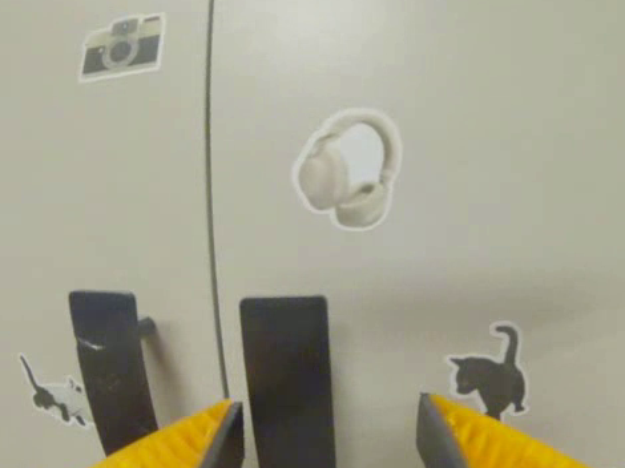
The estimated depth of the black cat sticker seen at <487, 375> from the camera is 170 mm.
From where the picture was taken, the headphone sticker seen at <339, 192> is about 176 mm away.
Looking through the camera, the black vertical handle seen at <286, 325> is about 141 mm away.
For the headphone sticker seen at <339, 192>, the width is 41 mm.
